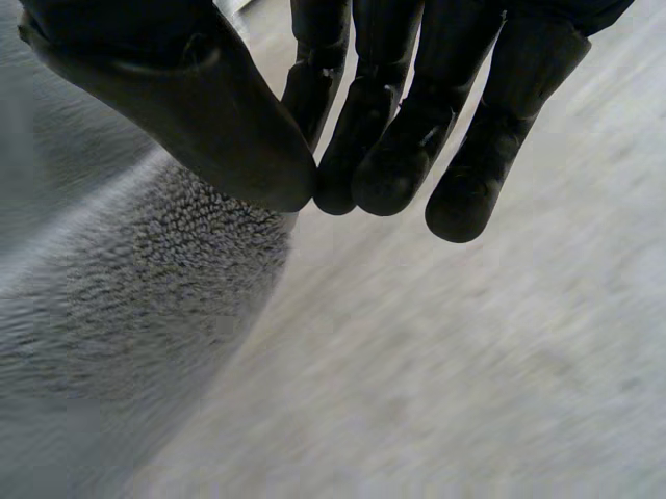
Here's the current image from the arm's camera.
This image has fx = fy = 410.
Can you tell how far the surface at (x=474, y=481) is from the camera, in m?
About 0.443 metres
Measure the surface at (x=491, y=452) to the surface at (x=474, y=481), straight line. In m, please.
About 0.037 metres
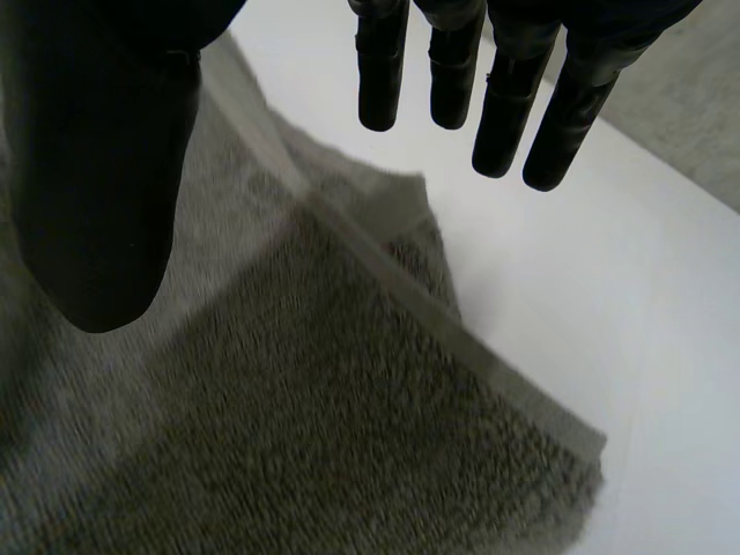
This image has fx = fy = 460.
Can you tell how far the surface at (x=651, y=146) is from the camera, in m?
About 0.543 metres
Measure the surface at (x=670, y=50) to the surface at (x=651, y=146), straight line. In m, please.
About 0.105 metres
